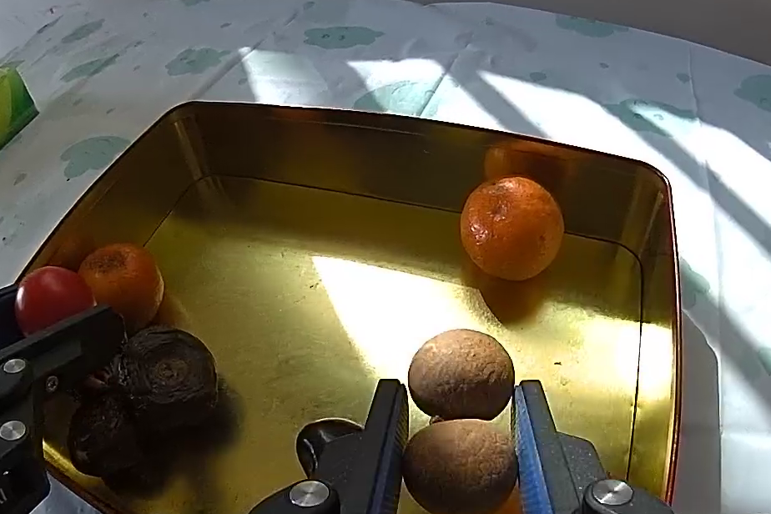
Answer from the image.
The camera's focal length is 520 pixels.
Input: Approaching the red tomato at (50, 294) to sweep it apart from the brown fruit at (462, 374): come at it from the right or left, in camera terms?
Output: right
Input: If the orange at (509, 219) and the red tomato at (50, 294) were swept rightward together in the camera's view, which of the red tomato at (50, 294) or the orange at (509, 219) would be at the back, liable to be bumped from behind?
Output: the red tomato
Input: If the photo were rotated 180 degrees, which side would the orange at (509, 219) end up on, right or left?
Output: left
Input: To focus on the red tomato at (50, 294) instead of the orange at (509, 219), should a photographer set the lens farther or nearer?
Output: nearer
